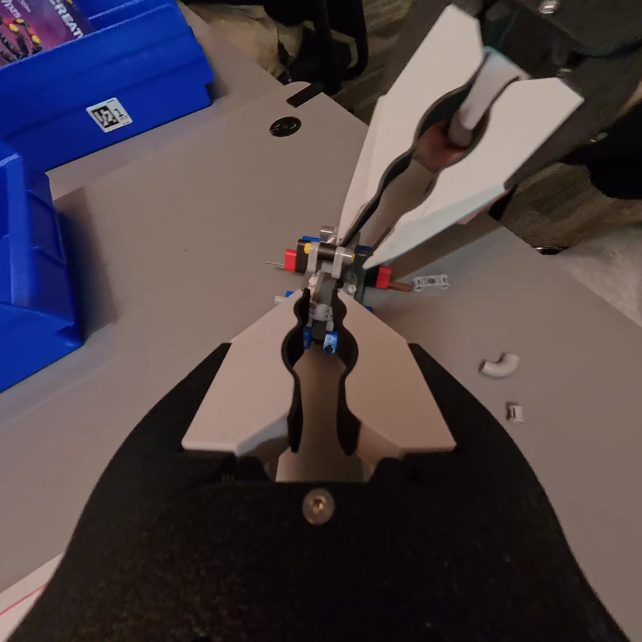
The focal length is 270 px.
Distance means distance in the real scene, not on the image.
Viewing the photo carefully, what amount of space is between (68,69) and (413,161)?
406 millimetres

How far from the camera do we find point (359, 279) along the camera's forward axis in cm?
16.0

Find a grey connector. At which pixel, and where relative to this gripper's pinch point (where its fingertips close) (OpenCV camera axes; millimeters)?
(430,282), offset (75, -12, 32)

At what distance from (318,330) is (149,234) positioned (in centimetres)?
20.6

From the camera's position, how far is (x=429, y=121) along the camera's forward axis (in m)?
0.120

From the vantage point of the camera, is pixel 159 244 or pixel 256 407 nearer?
pixel 256 407

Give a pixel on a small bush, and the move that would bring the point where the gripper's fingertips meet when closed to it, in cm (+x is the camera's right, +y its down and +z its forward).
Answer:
(514, 412), offset (10.0, 6.2, -1.3)

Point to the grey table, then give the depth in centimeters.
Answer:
[174, 225], 25.0 centimeters

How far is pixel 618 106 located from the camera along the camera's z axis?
10.2 centimetres

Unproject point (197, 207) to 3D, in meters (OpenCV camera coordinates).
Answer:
(-0.117, -0.108, 0.257)

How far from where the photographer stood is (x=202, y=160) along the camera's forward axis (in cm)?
28.7

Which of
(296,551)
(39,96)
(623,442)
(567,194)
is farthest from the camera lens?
(567,194)

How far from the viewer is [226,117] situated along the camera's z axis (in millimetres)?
317

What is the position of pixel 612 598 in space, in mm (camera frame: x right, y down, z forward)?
(120, 114, 111)

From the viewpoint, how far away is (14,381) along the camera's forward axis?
0.648ft

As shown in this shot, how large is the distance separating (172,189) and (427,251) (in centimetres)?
25.7

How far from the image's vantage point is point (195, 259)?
228 mm

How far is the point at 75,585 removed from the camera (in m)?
0.043

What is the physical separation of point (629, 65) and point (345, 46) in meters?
1.077

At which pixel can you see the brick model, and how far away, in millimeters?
[326, 257], 125 millimeters

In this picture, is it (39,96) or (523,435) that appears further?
(39,96)
